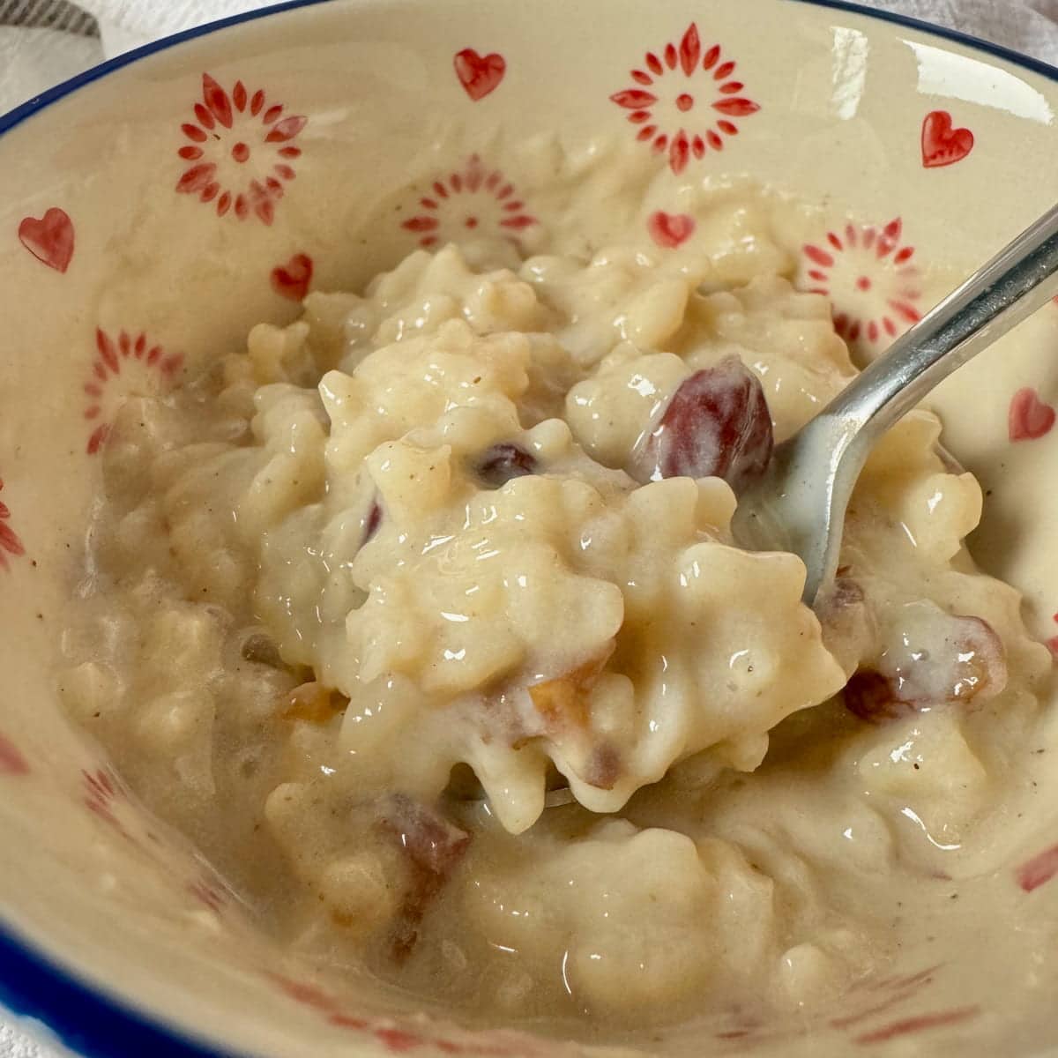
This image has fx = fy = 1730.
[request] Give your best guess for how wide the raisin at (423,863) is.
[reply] About 0.9 centimetres
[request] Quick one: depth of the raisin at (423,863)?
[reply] About 19.9 centimetres
